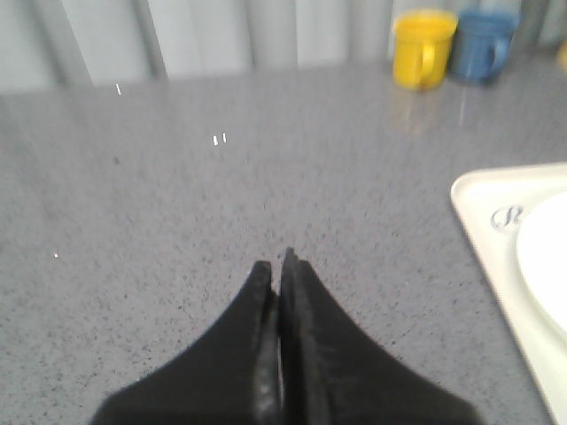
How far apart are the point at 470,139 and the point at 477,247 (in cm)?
17.8

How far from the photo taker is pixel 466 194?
0.404 meters

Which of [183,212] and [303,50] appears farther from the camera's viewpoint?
[303,50]

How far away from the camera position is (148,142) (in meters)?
0.534

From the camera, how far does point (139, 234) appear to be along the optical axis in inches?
15.94

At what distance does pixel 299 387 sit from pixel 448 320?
0.259 m

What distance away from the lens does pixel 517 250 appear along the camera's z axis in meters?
0.327

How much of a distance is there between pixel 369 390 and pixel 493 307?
29.1cm

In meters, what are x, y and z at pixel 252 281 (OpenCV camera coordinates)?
(-0.008, 0.022, 0.109)

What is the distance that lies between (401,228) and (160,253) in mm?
213

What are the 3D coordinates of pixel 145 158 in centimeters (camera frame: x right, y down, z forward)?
(-16.1, -3.9, 50.6)

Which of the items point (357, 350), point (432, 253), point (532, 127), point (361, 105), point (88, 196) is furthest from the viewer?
point (361, 105)

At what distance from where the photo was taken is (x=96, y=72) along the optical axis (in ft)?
2.162

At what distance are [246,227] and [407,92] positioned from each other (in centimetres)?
31.4

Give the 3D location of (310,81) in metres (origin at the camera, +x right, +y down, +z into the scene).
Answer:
(0.038, -0.162, 0.629)

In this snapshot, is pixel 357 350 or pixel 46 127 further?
pixel 46 127

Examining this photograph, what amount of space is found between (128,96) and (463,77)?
46.6 centimetres

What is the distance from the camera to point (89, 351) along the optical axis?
0.312 m

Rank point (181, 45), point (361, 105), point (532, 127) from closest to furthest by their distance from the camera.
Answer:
point (532, 127) → point (361, 105) → point (181, 45)

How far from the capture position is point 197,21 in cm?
61.1

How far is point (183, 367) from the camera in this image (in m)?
0.068

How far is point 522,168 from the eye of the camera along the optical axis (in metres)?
0.410
